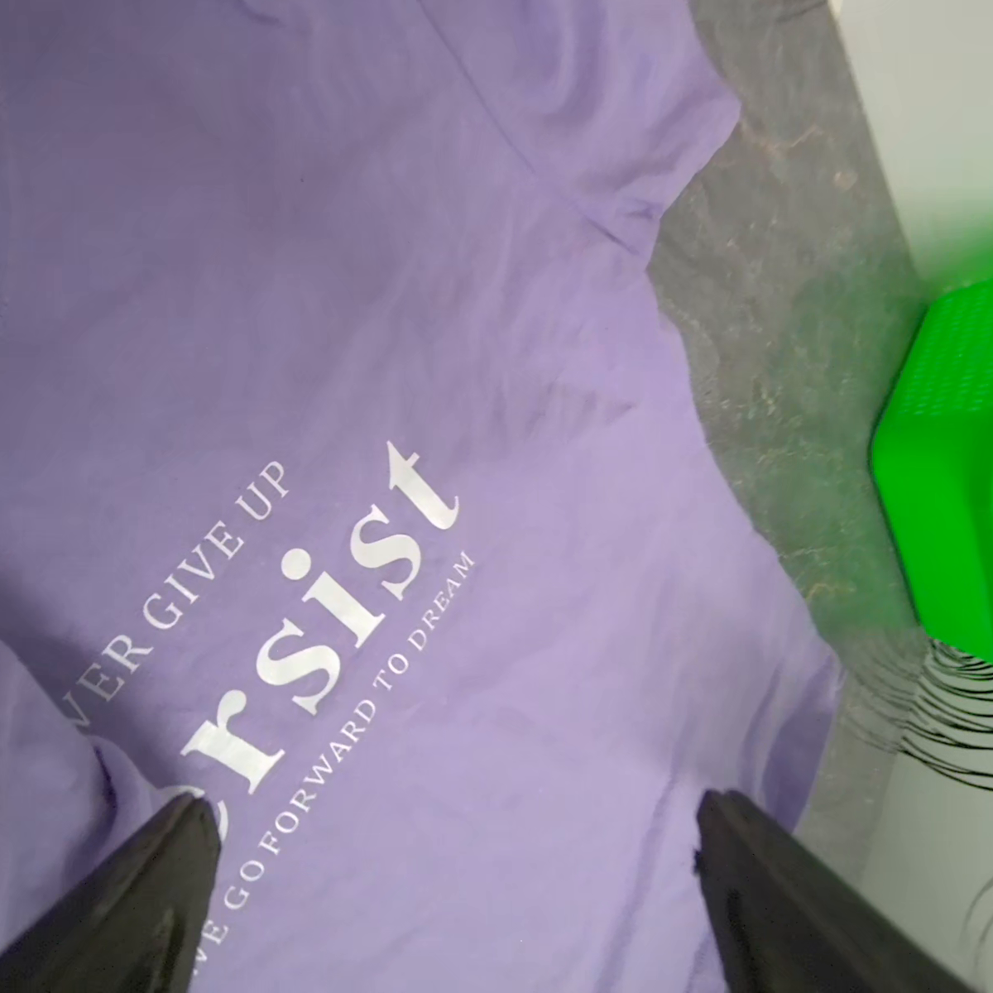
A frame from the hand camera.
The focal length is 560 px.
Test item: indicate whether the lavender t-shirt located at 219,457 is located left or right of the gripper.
left
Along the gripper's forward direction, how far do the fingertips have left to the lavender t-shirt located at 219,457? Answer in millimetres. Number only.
102
